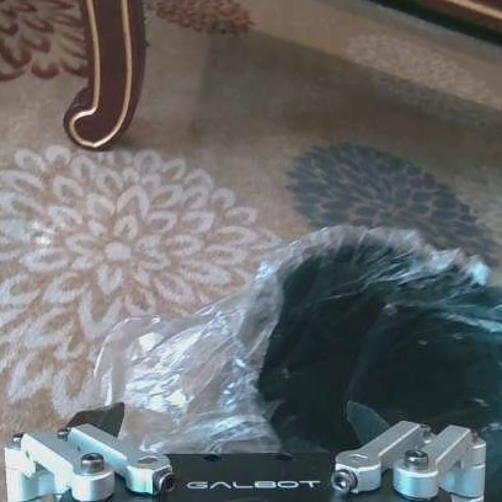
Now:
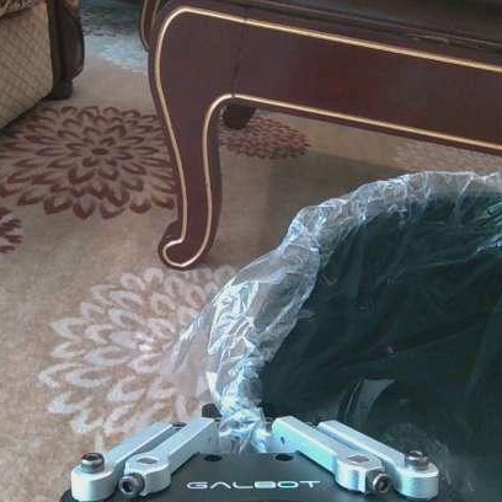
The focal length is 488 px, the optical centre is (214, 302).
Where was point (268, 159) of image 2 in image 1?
[205, 33]
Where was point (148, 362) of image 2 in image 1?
[45, 258]
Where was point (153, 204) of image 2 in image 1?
[61, 70]
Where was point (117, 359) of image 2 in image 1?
[5, 254]
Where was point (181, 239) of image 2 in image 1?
[92, 110]
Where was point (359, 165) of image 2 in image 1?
[308, 52]
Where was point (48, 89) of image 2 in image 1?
out of view
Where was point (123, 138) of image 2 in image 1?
out of view
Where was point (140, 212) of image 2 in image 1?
[45, 77]
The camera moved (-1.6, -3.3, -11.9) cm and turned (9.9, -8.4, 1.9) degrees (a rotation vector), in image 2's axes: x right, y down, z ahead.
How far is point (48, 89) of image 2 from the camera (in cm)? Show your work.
In image 1: out of view, so can't triangulate
Depth by eye ≈ 127.6 cm
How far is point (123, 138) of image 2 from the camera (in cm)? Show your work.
In image 1: out of view, so can't triangulate
Depth by eye ≈ 124.8 cm
